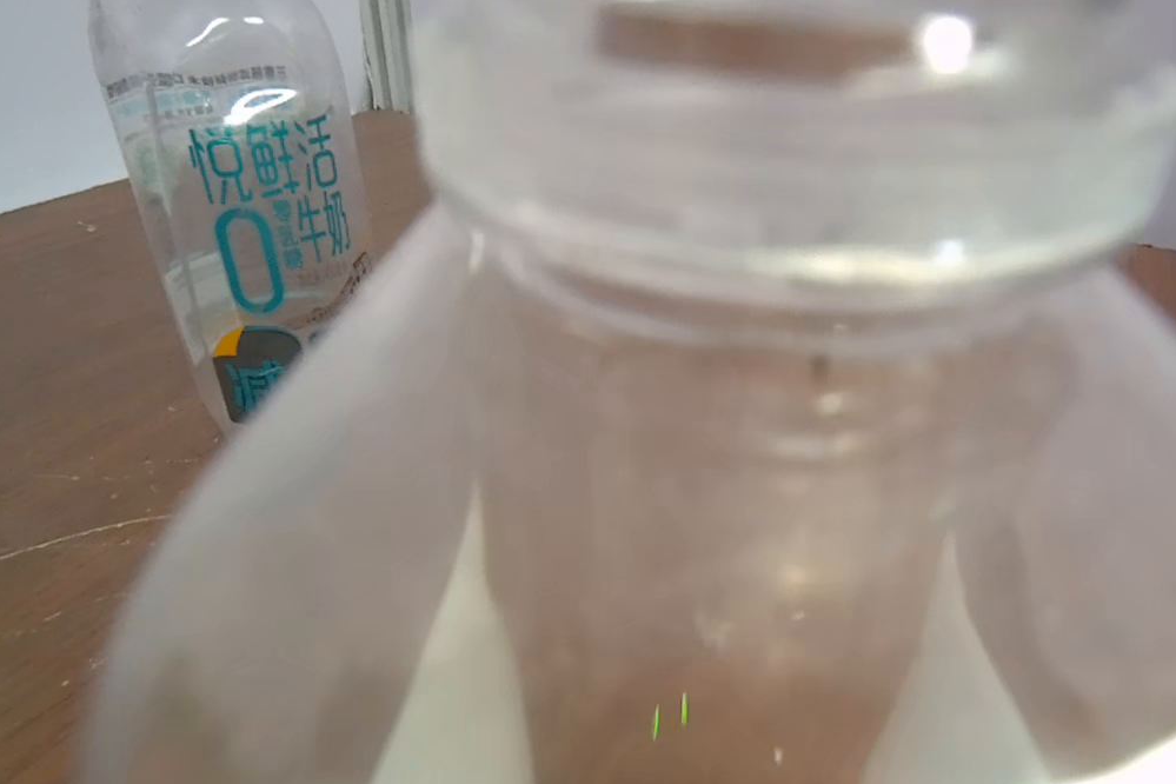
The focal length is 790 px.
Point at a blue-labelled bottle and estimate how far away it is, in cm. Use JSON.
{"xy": [223, 143], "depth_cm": 22.1}
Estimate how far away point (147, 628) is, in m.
0.200
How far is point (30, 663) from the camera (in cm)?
20.4
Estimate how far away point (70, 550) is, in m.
0.236
